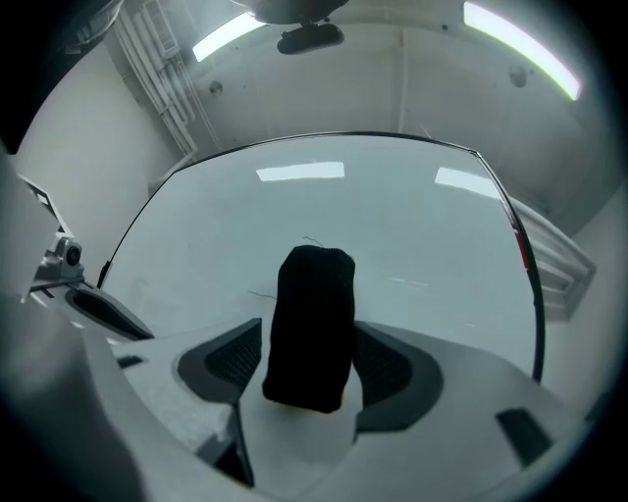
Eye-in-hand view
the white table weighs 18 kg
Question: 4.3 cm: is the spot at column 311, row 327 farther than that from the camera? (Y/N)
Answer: Y

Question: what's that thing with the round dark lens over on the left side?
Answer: it looks like a small camera.

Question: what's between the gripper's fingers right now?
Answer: a black, blocky object

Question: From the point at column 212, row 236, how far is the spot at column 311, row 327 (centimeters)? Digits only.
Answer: 22.3

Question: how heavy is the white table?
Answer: 18 kg

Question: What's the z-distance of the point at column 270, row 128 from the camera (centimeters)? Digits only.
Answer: 172.5

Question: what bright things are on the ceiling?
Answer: there are long bright lights on the ceiling.

